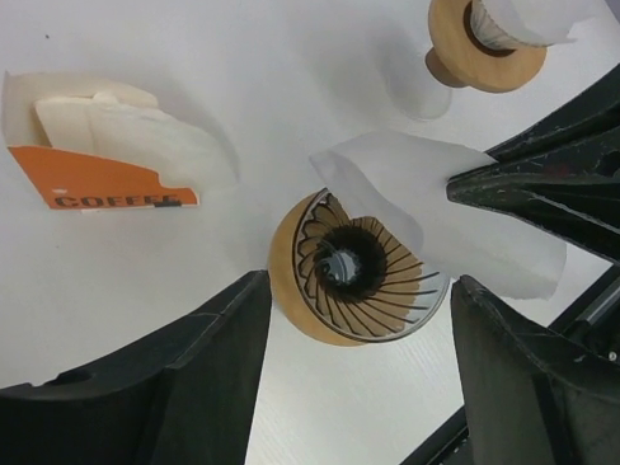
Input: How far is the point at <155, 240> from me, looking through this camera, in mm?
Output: 481 mm.
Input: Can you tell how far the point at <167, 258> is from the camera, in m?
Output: 0.480 m.
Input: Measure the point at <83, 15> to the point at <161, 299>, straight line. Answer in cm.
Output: 28.7 cm.
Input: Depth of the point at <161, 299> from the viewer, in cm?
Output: 47.4 cm.
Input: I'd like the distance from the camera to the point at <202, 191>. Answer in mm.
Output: 497 mm.
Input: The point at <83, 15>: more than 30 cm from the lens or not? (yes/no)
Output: Yes.
